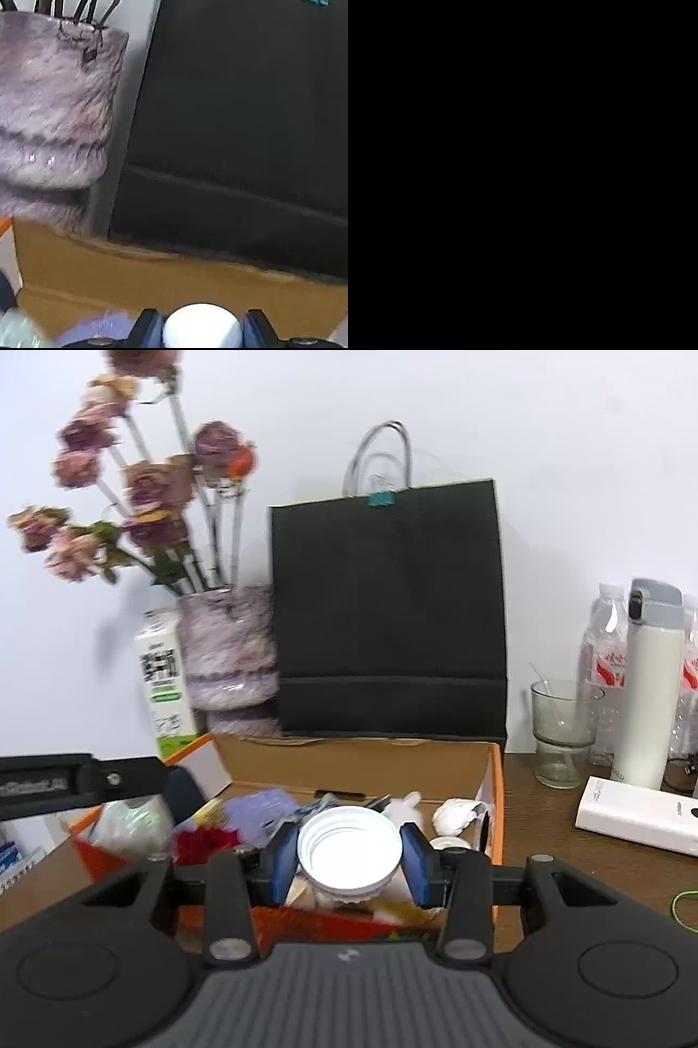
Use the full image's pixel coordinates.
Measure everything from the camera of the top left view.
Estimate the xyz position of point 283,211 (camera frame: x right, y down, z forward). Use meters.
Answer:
(0.100, 0.034, 0.426)

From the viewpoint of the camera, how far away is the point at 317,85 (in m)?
0.403

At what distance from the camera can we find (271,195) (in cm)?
42.4

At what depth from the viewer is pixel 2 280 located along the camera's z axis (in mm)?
306

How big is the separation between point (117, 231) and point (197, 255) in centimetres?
7.8

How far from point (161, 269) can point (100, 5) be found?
0.920 ft

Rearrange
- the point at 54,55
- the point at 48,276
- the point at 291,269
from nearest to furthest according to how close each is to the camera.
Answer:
the point at 54,55
the point at 48,276
the point at 291,269

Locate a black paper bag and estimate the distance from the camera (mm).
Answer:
(265, 125), 411 mm

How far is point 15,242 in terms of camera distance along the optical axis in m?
0.392

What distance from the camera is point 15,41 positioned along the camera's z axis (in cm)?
37.0

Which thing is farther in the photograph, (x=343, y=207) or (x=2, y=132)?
(x=343, y=207)

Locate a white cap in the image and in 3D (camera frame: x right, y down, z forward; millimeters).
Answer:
(202, 341), at (8, 49, 130)

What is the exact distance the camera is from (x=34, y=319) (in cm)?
36.8

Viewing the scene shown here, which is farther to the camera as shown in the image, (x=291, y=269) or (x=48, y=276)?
(x=291, y=269)

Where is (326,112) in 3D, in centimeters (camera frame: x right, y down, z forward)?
(13.6, -5.6, 40.6)

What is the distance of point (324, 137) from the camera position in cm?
41.0

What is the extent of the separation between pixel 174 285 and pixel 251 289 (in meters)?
0.068

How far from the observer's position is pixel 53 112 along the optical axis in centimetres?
38.3

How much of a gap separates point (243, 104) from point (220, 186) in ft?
0.248
